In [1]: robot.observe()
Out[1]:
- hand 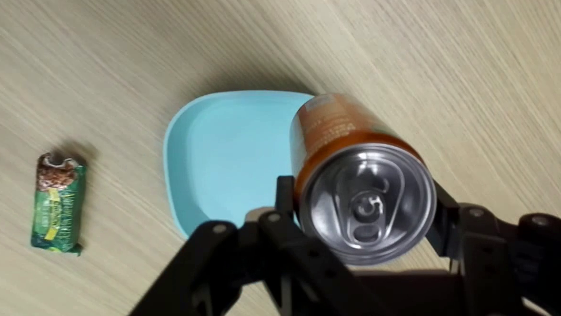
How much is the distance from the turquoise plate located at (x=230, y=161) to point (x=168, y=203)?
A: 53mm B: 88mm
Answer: B
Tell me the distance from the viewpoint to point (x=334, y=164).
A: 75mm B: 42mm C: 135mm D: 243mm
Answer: C
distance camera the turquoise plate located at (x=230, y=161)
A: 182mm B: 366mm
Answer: B
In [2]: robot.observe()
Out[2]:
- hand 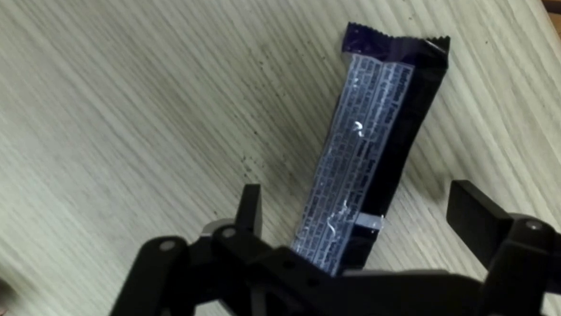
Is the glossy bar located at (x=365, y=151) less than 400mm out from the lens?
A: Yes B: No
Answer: A
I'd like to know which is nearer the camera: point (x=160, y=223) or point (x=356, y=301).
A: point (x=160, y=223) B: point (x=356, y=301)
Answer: B
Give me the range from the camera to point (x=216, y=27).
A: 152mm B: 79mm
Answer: A
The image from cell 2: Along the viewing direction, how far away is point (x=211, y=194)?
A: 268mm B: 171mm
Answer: B
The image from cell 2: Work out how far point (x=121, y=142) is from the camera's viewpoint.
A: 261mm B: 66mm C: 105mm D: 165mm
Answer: D
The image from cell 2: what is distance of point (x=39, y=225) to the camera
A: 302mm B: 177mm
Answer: B
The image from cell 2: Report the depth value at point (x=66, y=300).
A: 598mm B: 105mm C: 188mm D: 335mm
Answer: C
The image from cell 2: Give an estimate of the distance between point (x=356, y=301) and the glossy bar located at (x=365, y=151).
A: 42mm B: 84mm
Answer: B
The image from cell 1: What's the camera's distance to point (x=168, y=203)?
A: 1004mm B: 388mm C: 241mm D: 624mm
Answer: B
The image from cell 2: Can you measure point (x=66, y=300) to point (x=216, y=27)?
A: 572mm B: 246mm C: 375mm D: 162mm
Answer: D
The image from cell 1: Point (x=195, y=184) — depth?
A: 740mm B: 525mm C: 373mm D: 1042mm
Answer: C
